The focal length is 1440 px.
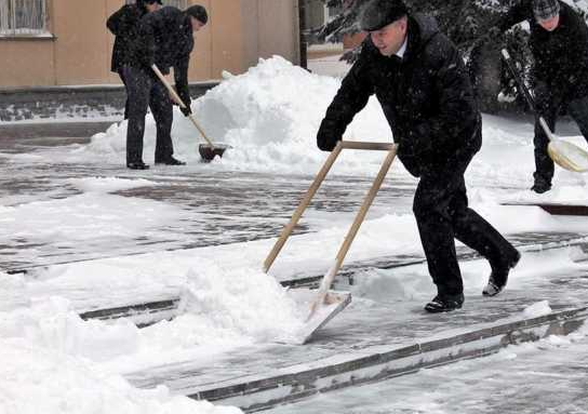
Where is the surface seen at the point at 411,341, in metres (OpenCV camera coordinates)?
(0.50, 0.58, 6.18)

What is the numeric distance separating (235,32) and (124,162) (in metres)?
12.6

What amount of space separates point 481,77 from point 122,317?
12761 mm

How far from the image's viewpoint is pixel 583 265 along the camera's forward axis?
8.67m

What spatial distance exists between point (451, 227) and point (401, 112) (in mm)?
640

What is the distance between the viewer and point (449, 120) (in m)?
6.68

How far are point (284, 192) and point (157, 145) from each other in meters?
2.83

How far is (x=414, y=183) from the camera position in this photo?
12.4 metres

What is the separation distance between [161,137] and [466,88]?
763 cm

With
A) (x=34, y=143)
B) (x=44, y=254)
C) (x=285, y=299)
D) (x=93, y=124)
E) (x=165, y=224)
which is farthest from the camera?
(x=93, y=124)

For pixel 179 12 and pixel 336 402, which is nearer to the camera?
pixel 336 402

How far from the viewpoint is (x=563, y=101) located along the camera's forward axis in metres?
11.1

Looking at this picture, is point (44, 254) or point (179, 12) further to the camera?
point (179, 12)

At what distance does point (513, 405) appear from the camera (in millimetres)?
5356

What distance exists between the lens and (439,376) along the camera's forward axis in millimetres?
5919

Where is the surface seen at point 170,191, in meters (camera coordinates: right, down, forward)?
(-1.00, -0.12, 11.64)

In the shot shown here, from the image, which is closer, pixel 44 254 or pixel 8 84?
pixel 44 254

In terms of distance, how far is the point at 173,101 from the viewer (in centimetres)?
1387

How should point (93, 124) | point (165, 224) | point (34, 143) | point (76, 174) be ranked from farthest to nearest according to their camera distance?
1. point (93, 124)
2. point (34, 143)
3. point (76, 174)
4. point (165, 224)

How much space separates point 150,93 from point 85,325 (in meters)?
8.05

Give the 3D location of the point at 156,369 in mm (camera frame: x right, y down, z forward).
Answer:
(-547, 644, 5710)

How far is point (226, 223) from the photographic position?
9.62m

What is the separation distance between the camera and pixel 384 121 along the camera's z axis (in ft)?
49.9
